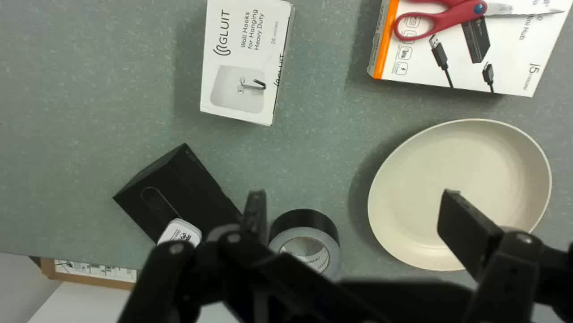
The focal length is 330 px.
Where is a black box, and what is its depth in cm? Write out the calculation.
Position in the image: (173, 191)
Edge pixels: (145, 231), (212, 177)
Size in the image = √((212 - 145)² + (231 - 177)²) = 86 px
Real size ≈ 12.2 cm
Depth = focal length · real size / size in the image = 330 · 12.2 / 86 = 46.8 cm
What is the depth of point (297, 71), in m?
0.45
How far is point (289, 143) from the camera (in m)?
0.49
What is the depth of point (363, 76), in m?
0.44
